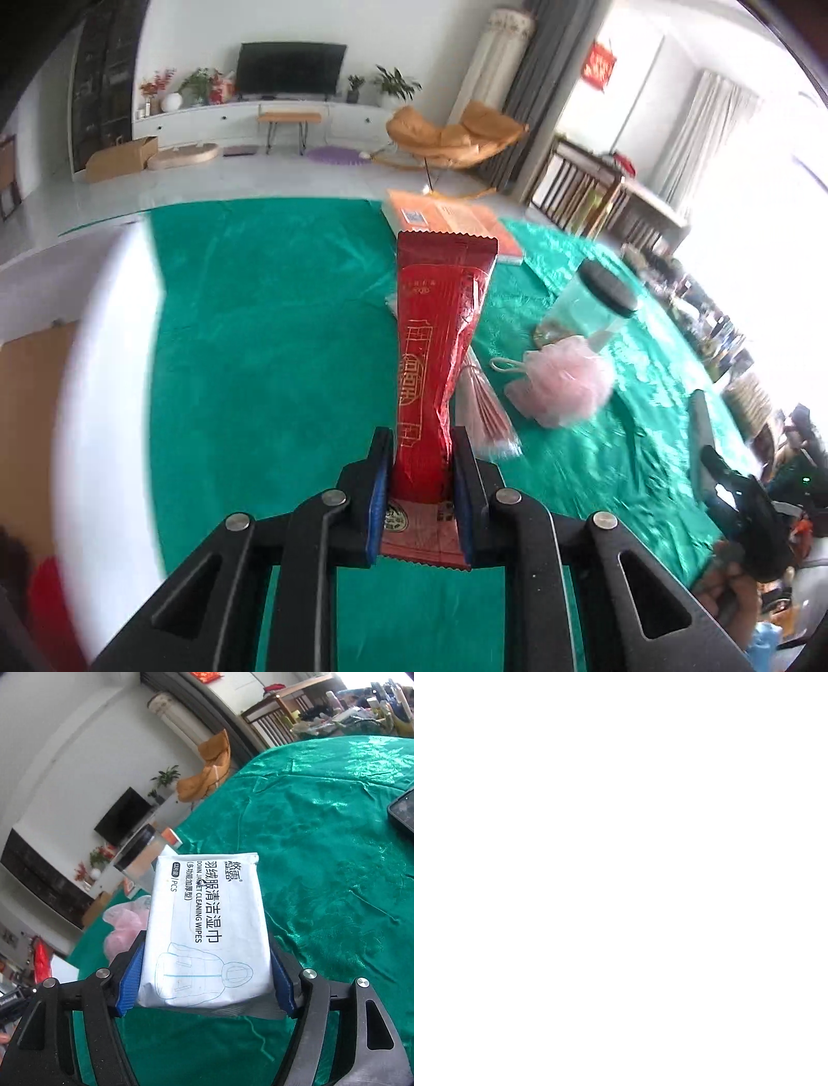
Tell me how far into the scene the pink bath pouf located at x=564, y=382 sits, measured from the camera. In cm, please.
27.1 cm
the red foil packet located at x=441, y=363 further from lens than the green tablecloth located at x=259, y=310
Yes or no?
no
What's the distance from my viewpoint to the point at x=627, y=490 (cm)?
27.8 cm
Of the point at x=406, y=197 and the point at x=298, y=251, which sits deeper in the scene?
the point at x=406, y=197
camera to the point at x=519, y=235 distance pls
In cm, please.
60.4 cm
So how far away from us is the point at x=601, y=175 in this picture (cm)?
174.8 cm
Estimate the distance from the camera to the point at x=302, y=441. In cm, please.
23.7 cm
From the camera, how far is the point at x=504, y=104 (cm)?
205.4 cm
